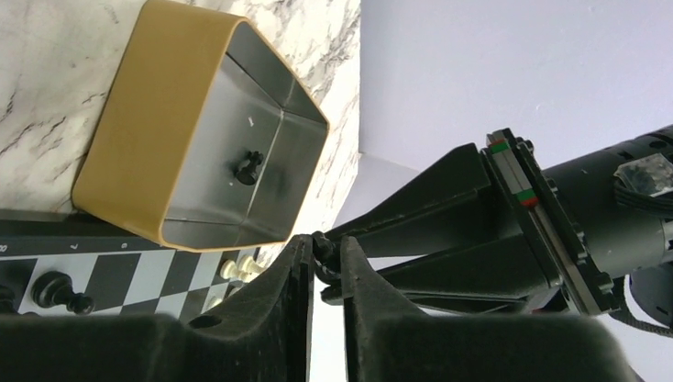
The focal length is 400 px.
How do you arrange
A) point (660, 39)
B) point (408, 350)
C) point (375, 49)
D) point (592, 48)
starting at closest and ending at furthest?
point (408, 350) < point (660, 39) < point (592, 48) < point (375, 49)

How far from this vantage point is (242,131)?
312 millimetres

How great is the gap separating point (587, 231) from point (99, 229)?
0.219 m

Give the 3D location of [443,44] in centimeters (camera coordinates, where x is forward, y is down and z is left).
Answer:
(54.2, -20.0, -14.6)

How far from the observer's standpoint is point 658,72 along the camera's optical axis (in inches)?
17.87

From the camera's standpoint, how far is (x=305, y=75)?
0.400m

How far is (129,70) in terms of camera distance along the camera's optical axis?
0.188 m

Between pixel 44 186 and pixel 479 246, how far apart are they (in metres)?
0.185

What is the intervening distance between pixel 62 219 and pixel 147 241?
0.056 metres

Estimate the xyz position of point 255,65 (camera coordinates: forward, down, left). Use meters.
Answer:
(0.262, -0.082, 0.053)

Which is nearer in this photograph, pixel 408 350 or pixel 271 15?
pixel 408 350

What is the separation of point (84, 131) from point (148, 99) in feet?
0.111

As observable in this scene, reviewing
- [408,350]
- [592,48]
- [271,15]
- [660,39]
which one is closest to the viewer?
[408,350]

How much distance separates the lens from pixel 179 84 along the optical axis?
181mm

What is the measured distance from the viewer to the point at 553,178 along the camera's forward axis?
17.3 cm

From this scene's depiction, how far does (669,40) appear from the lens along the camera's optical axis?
16.67 inches

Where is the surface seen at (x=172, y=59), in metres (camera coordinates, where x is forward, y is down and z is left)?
(0.184, -0.061, 0.076)

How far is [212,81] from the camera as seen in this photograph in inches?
7.03

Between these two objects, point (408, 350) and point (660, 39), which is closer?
point (408, 350)

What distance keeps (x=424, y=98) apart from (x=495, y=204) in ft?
1.645

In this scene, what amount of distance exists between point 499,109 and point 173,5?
0.517 meters

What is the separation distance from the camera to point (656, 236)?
15.7cm

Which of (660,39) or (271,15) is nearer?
(271,15)
